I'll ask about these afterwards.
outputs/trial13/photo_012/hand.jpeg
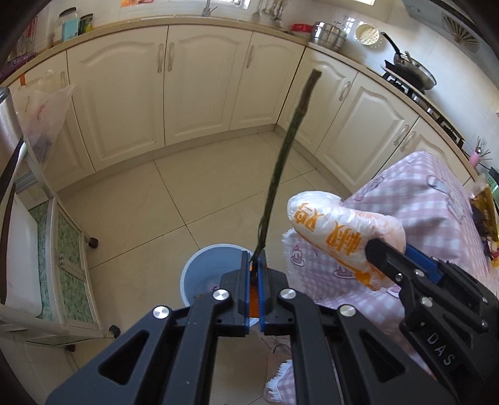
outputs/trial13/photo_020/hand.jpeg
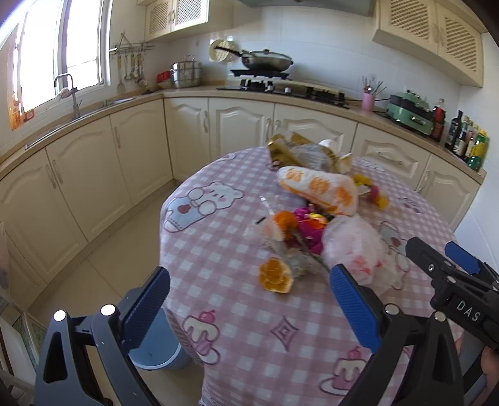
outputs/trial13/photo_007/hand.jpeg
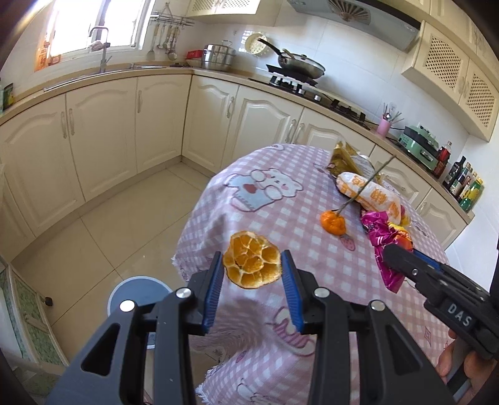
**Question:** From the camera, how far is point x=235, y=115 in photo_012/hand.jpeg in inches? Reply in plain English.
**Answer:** In camera coordinates, point x=235, y=115 in photo_012/hand.jpeg has a depth of 43.7 inches.

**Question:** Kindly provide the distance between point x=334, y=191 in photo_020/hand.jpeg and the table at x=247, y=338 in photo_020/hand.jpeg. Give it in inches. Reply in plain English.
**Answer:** In the real scene, point x=334, y=191 in photo_020/hand.jpeg and the table at x=247, y=338 in photo_020/hand.jpeg are separated by 7.8 inches, point to point.

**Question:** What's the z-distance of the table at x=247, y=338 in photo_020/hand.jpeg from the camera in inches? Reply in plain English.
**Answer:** The table at x=247, y=338 in photo_020/hand.jpeg lies at roughly 5.8 inches from the camera.

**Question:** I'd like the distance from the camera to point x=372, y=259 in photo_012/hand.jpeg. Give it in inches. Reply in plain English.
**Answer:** Point x=372, y=259 in photo_012/hand.jpeg lies at roughly 4.5 inches from the camera.

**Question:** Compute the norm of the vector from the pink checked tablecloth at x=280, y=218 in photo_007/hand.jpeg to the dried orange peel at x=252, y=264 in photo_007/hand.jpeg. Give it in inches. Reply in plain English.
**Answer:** The actual distance between the pink checked tablecloth at x=280, y=218 in photo_007/hand.jpeg and the dried orange peel at x=252, y=264 in photo_007/hand.jpeg is close to 5.0 inches.

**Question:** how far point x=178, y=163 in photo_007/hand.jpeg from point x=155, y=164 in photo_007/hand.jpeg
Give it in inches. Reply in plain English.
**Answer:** distance from point x=178, y=163 in photo_007/hand.jpeg to point x=155, y=164 in photo_007/hand.jpeg is roughly 10.2 inches

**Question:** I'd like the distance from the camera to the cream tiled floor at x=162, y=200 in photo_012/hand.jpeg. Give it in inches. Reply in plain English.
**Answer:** The distance between the lens and the cream tiled floor at x=162, y=200 in photo_012/hand.jpeg is 34.4 inches.

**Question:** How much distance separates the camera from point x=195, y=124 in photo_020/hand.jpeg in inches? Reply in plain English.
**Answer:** The image puts point x=195, y=124 in photo_020/hand.jpeg at a depth of 46.5 inches.

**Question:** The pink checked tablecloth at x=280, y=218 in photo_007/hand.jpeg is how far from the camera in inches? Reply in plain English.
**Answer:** The camera sees the pink checked tablecloth at x=280, y=218 in photo_007/hand.jpeg at a depth of 9.3 inches.

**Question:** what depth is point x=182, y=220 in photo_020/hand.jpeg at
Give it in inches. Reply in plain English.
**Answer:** From the lens, point x=182, y=220 in photo_020/hand.jpeg is about 10.5 inches away.

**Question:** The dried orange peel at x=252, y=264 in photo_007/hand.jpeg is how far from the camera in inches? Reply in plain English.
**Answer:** The range from the camera to the dried orange peel at x=252, y=264 in photo_007/hand.jpeg is 4.6 inches.

